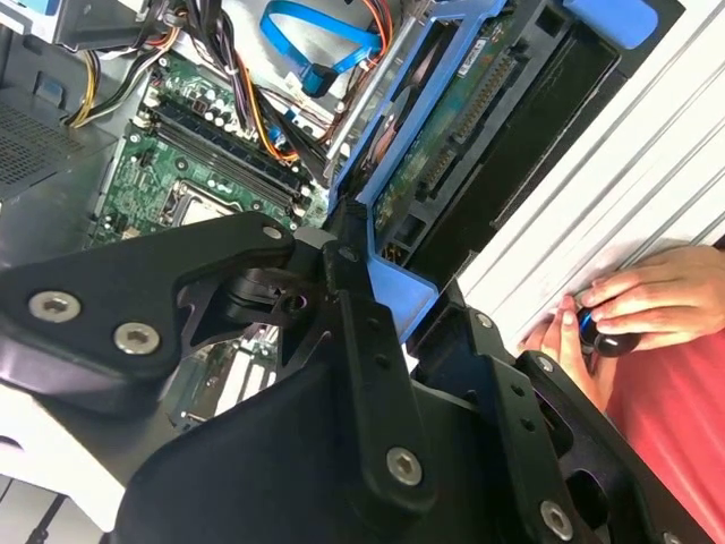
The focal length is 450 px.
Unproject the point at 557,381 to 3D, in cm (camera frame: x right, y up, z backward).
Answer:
(5.0, -2.9, -11.3)

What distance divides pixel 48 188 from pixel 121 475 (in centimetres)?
33.5

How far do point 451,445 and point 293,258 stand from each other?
0.061 metres

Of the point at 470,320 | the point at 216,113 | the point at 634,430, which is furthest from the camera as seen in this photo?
the point at 634,430

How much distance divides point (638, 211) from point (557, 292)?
0.373 feet

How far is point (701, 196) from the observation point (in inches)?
17.01

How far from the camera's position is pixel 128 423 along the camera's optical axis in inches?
2.63

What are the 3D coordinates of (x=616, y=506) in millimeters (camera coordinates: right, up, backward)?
(51, -47, -89)

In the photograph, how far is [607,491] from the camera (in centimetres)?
9.2

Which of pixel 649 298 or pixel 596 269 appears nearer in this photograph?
pixel 649 298

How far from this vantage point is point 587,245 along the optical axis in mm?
461

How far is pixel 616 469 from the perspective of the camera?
9.3 cm

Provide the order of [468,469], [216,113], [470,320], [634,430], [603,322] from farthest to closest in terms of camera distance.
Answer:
[634,430] > [603,322] > [216,113] > [470,320] > [468,469]

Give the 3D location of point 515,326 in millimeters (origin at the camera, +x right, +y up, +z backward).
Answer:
(178, -67, -515)

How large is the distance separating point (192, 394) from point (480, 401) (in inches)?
15.45

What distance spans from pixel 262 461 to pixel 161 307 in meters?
0.031

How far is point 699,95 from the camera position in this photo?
38.6cm

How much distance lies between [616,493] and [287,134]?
31.3 cm

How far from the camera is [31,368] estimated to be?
0.200ft

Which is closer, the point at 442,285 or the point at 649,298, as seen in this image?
the point at 442,285

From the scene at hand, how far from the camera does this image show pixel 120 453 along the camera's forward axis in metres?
0.063

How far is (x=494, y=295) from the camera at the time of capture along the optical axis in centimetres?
49.4

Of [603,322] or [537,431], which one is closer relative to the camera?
[537,431]
